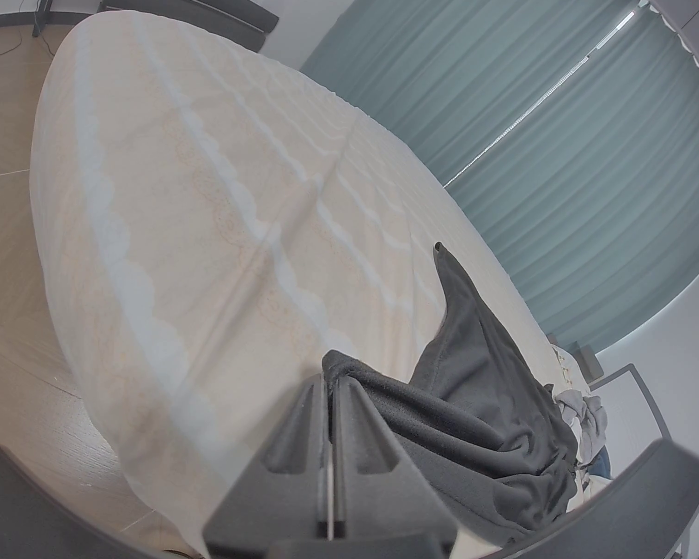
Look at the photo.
Assess if the point at <146, 230> is at a larger distance from the camera than the point at <507, 214>. True or false? false
Who's closer to the camera, the point at <143, 308> or the point at <343, 75>? In this photo, of the point at <143, 308> and the point at <343, 75>, the one closer to the camera is the point at <143, 308>.
Depth estimate for the point at <397, 371>, please. (in mm) From the viewpoint of this photo, the point at <397, 371> is 147 millimetres away.
How far does the camera sit from the point at <464, 178>? (in mm) In camera coordinates, the point at <464, 178> has a depth of 1425 millimetres.
Does the point at <334, 291> sit beyond the 70 millimetres mark from the camera? True or false? true
Could you work out the distance between the point at <334, 291> and the point at <146, 230>? (in mm) The Euclidean distance from the point at <334, 291> to the point at <146, 230> measures 105 millimetres.
